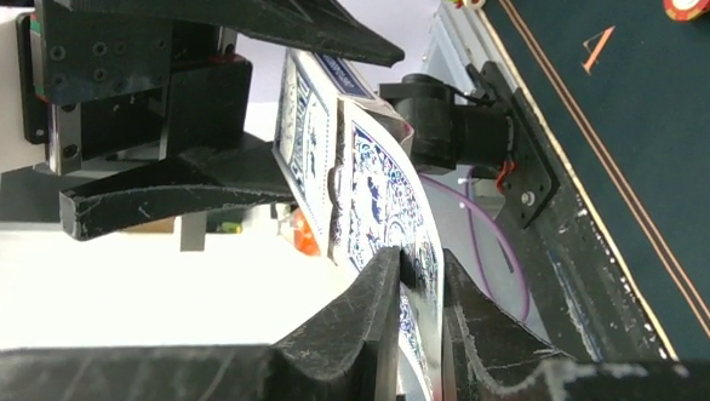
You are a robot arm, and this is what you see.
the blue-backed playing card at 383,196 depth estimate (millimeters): 152
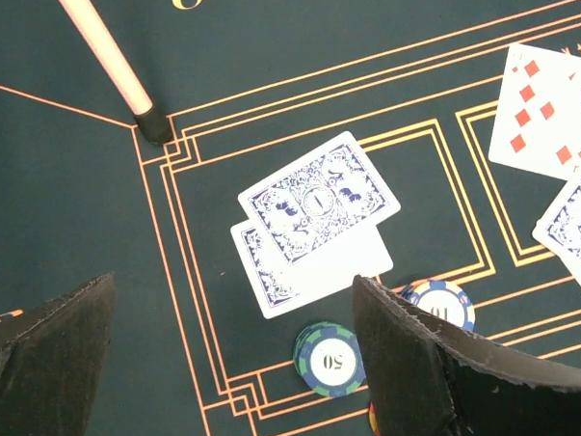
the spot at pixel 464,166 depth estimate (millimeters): 282
